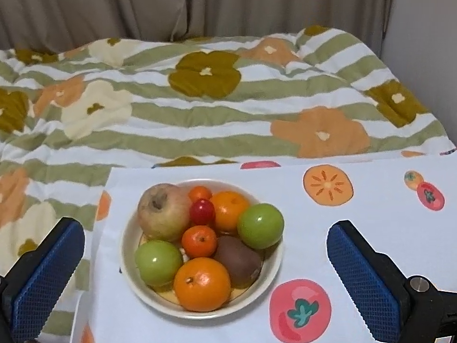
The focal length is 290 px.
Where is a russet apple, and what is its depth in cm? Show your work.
Location: (162, 212)
Edge pixels: (136, 212), (190, 213)
Span in pixels = √((190 − 136)² + (213 − 212)²) = 54 px
Real span ≈ 6.5 cm
Distance = focal length × real span ÷ span in pixels = 290 × 6.5 ÷ 54 = 34.9 cm
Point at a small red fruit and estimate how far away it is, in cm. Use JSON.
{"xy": [202, 212], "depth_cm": 32.8}
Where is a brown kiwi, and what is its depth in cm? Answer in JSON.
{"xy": [238, 267], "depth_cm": 29.7}
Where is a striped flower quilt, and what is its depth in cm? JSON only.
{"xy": [199, 112], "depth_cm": 88.7}
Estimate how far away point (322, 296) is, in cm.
29.4
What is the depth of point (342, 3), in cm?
125.9
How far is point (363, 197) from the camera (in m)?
0.401
